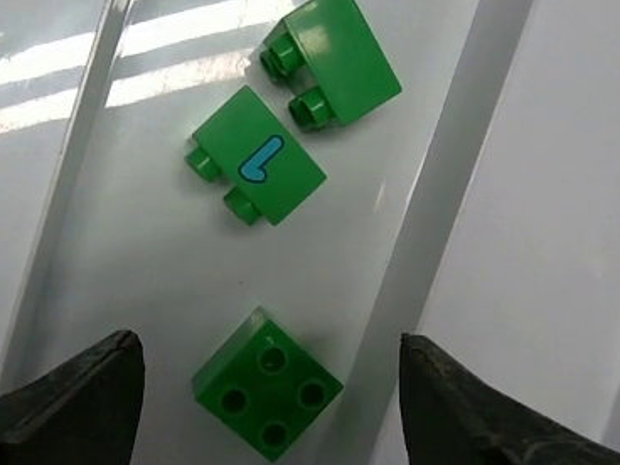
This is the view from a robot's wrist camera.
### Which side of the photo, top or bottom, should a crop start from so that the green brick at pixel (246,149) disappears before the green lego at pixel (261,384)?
Top

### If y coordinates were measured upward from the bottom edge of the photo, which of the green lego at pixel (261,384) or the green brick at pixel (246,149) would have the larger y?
The green brick

